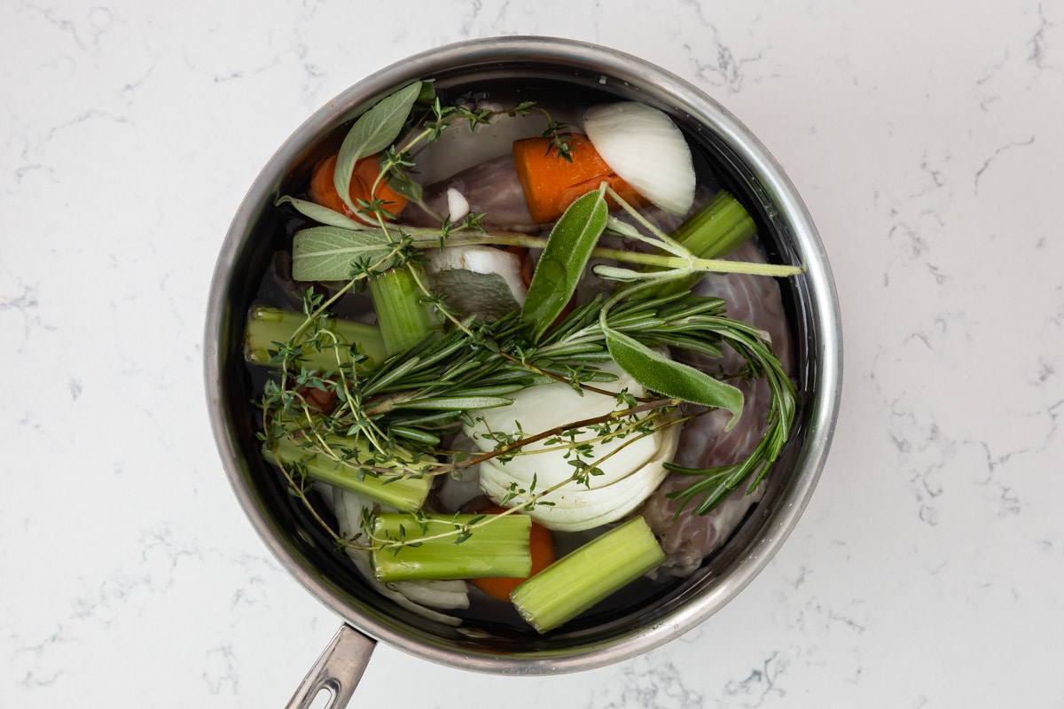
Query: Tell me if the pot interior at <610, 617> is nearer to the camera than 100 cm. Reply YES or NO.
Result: YES
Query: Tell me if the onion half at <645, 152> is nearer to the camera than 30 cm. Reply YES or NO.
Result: NO
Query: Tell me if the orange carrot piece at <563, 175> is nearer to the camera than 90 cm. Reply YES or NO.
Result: YES
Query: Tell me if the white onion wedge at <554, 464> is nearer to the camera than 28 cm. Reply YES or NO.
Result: NO
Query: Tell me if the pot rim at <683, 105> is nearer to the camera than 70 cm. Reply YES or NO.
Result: YES
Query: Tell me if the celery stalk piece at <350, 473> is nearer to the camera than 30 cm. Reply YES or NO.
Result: NO
